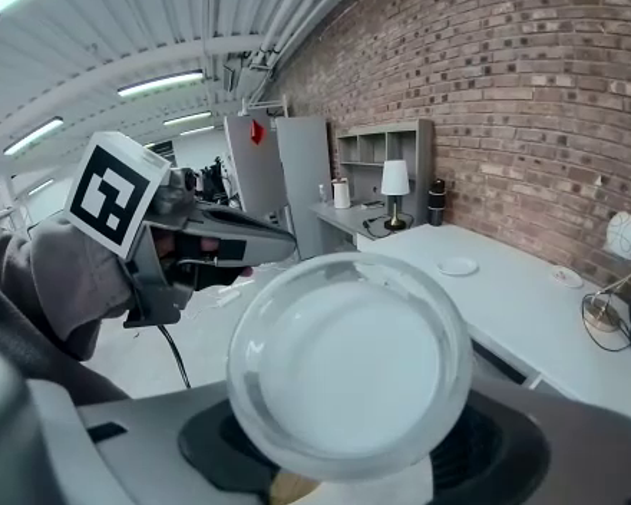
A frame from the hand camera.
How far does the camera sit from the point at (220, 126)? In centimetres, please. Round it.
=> I'd estimate 530 cm.
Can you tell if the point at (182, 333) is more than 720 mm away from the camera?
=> yes
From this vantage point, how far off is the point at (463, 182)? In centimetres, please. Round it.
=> 94 cm from the camera.
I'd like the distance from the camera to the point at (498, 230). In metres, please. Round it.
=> It's roughly 0.82 m from the lens.
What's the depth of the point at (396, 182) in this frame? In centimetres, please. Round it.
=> Somewhere near 105 cm.
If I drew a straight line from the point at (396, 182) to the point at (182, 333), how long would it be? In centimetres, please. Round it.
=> About 210 cm apart.
